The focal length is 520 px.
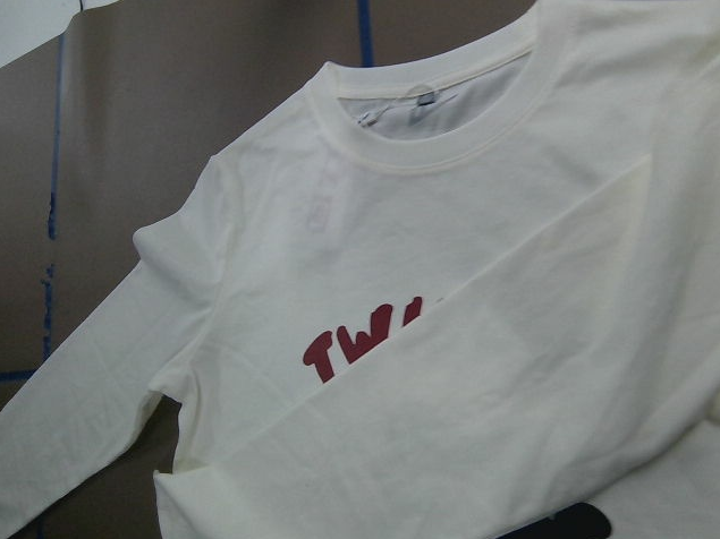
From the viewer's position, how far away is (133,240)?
0.469 metres

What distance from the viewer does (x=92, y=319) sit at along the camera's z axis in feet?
1.728

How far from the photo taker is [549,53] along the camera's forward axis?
13.73 inches

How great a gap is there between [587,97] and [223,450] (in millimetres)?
374

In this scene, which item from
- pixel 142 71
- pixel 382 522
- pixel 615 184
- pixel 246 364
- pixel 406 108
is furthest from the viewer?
pixel 142 71

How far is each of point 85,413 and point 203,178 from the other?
0.849 feet

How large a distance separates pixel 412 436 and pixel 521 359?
90mm

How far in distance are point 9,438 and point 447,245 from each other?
516 millimetres

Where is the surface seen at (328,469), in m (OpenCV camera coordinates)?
(-0.023, 0.145, 0.380)

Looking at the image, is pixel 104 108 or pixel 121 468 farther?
pixel 104 108

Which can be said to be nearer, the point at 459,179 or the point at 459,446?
the point at 459,446

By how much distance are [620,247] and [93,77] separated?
0.565 meters

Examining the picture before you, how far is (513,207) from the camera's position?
0.346m

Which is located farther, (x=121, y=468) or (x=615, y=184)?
(x=121, y=468)

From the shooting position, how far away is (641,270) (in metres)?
0.297

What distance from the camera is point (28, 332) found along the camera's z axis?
0.572 m

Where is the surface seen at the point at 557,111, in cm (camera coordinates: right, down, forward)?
(12.9, -10.3, 34.1)

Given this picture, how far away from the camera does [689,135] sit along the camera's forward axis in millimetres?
292

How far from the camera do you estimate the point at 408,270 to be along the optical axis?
0.374 metres

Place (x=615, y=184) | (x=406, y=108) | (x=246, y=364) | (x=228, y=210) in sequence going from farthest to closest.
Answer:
(x=228, y=210)
(x=246, y=364)
(x=406, y=108)
(x=615, y=184)

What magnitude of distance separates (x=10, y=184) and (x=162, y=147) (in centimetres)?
25.7

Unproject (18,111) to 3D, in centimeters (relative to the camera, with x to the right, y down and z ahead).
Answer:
(-42.2, -19.6, 64.7)

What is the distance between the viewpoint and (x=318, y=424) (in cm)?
38.9
